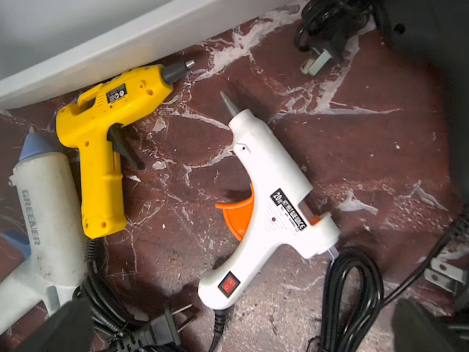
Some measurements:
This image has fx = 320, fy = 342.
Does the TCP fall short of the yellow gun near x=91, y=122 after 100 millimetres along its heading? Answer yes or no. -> yes
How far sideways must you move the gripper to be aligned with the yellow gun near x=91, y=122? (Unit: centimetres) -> Close to 12.3 centimetres left.
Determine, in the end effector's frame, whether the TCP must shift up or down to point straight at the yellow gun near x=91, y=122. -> Move down.
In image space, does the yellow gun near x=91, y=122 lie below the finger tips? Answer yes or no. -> No.
